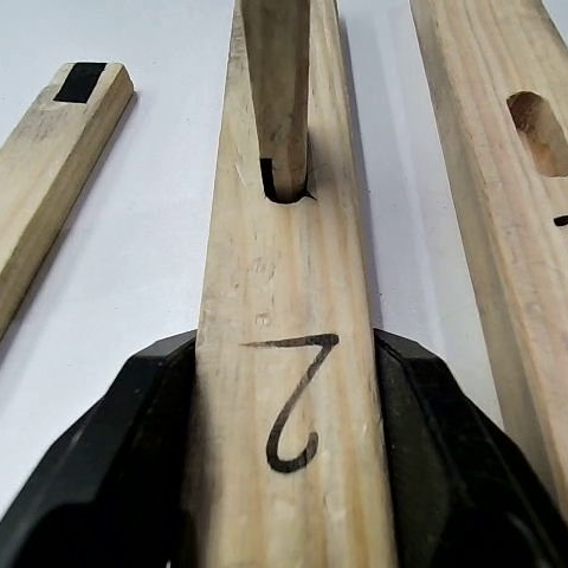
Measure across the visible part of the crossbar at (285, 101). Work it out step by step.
Actual size ≈ 1.1 cm
Opposite edges: (251, 102), (306, 101)
Size in pixels = sqrt((306 - 251)^2 + (102 - 101)^2) = 55 px
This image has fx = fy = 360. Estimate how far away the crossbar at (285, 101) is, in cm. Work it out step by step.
Depth = focal length * actual size / size in pixels = 360 * 1.1 / 55 = 7.2 cm
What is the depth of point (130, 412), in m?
0.061
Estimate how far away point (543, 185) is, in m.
0.103
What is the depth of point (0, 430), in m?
0.099
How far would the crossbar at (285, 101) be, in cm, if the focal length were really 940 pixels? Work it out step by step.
Depth = focal length * actual size / size in pixels = 940 * 1.1 / 55 = 18.8 cm
